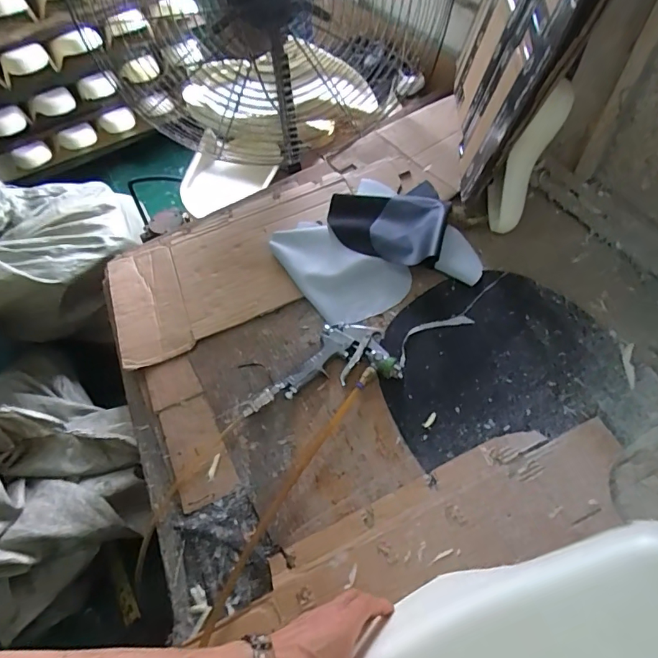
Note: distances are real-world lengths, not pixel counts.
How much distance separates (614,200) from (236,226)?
26.08 inches

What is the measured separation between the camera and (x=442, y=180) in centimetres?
88.6

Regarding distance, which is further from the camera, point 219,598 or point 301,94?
point 301,94

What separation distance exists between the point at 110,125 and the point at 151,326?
1.84 meters

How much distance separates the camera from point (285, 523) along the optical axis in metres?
0.61

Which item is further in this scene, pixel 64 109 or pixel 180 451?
pixel 64 109

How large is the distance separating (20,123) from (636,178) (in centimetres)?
219.8

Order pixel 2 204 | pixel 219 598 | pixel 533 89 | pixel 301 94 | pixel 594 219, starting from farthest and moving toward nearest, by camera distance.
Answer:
pixel 2 204
pixel 301 94
pixel 594 219
pixel 533 89
pixel 219 598

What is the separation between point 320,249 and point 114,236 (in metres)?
0.84

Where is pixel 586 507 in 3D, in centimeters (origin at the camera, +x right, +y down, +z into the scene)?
(32.0, 22.1, 57.8)

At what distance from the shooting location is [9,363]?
5.126 feet

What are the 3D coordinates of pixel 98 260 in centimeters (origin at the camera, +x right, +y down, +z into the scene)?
(-65.2, -19.5, 131.6)

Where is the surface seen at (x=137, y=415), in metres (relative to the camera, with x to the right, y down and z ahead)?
(-0.303, 0.137, 0.735)

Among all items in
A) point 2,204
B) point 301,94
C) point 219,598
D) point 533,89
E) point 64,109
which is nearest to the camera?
point 219,598

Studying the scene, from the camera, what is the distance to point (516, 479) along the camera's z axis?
0.60 m

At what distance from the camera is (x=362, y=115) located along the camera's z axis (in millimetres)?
1306

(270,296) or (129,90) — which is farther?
(129,90)

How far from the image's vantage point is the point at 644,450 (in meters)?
0.62

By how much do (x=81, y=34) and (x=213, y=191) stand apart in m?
1.25

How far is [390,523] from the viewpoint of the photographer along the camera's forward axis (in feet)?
1.96

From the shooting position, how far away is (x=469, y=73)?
970 millimetres

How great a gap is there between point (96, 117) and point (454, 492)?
7.695 ft

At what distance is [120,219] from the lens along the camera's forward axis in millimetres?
1415
